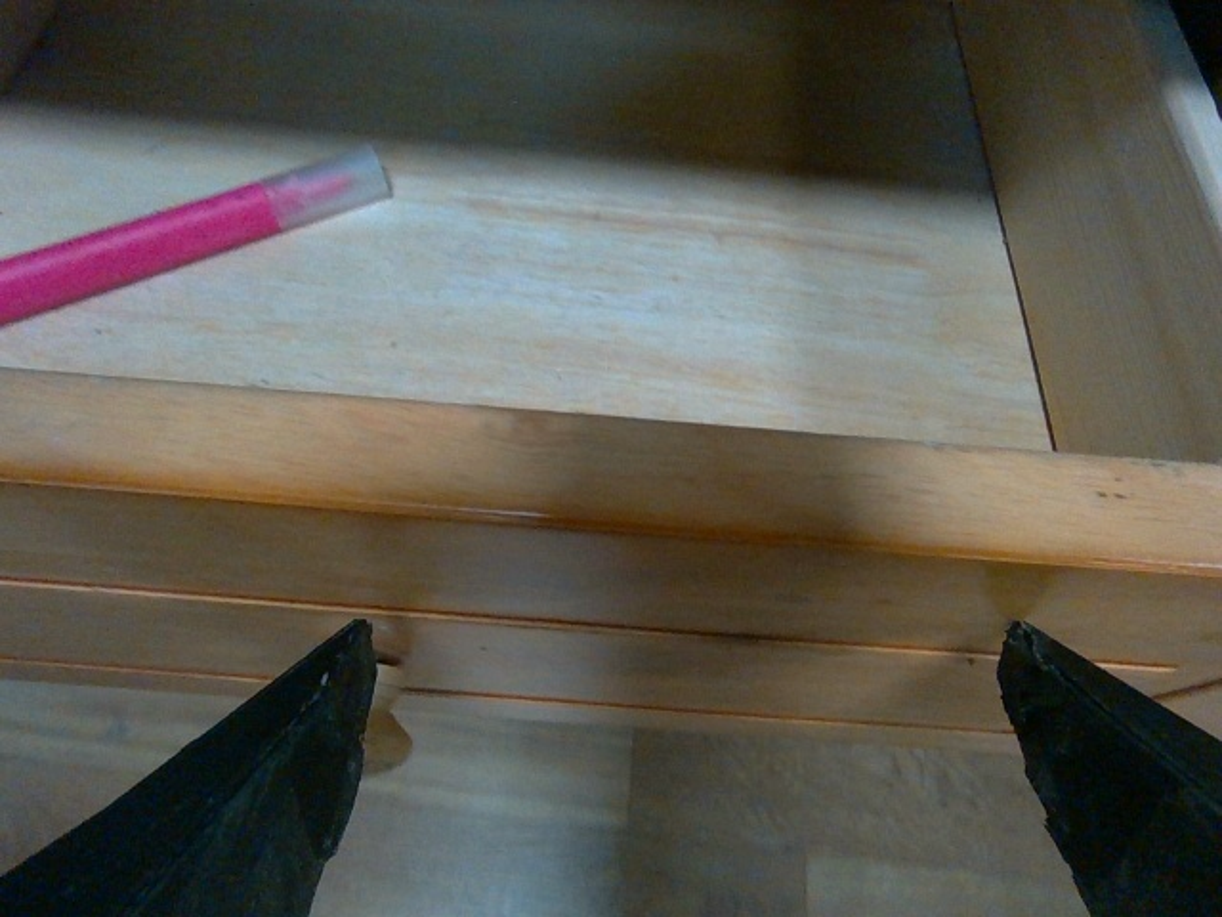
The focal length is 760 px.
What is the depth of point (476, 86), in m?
0.25
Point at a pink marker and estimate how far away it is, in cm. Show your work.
Position in the image: (65, 272)
Edge pixels: (179, 206), (196, 258)
Span in pixels = sqrt((196 - 179)**2 + (258 - 206)**2) = 55 px
Actual span ~ 1.5 cm
Distance from the camera = focal length * actual span / span in pixels = 760 * 1.5 / 55 = 20.7 cm
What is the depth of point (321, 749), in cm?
8.3
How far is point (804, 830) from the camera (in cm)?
42.6
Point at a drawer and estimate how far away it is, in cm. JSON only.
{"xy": [760, 354], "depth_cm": 21.6}
